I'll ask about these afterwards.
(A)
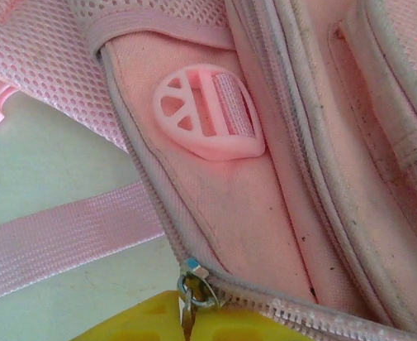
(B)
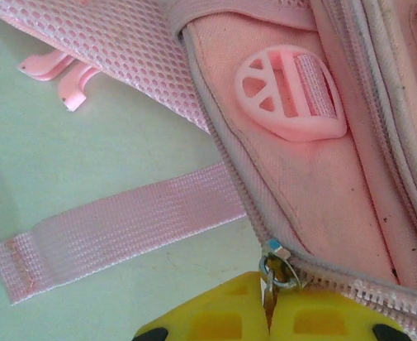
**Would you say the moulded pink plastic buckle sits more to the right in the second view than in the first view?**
Yes

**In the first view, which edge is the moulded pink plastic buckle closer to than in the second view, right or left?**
Left

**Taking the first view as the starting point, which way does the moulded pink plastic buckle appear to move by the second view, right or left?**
Right

